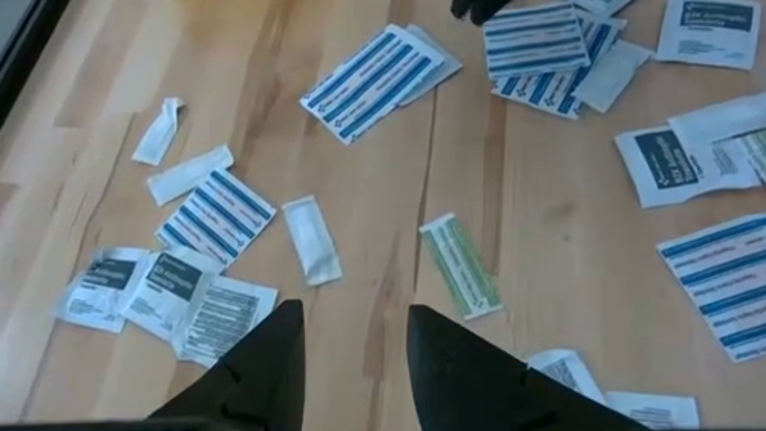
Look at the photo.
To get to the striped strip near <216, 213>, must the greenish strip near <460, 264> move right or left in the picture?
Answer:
left
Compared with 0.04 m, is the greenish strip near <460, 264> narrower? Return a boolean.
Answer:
true
